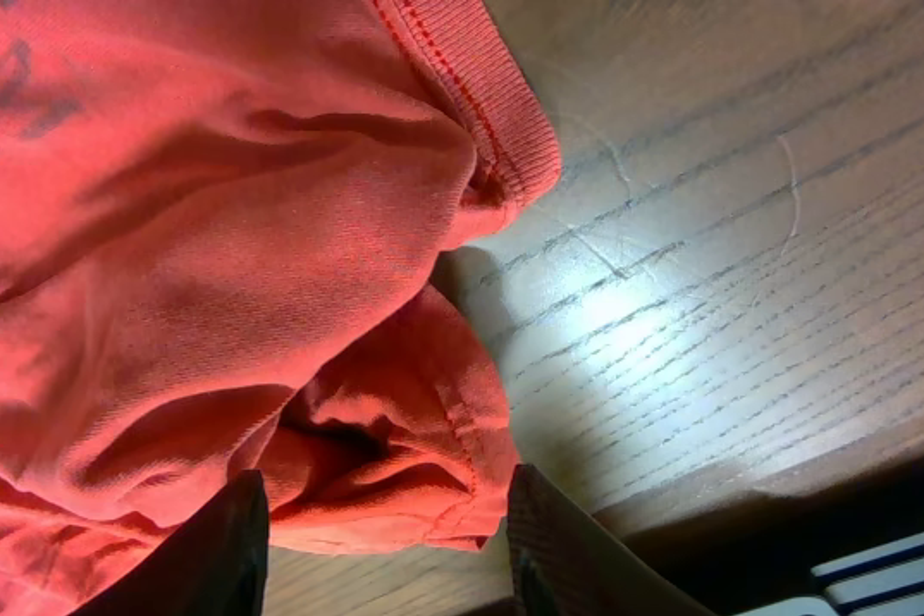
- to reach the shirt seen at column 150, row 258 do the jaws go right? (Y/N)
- N.
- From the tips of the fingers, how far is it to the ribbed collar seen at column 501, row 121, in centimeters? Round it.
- 10 cm.
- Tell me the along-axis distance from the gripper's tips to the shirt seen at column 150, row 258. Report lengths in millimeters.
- 62 mm.
